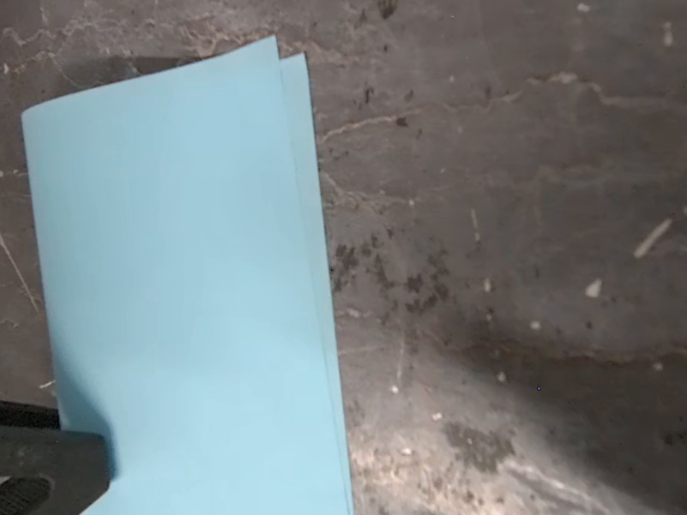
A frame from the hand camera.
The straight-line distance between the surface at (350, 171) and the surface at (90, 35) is 0.097 m.
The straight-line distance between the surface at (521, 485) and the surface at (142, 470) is 0.113 m.
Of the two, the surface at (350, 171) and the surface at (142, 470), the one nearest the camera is the surface at (350, 171).
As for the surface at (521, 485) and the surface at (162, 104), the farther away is the surface at (162, 104).
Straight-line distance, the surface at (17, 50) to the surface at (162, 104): 0.072 m.
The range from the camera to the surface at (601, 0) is 0.100 m.
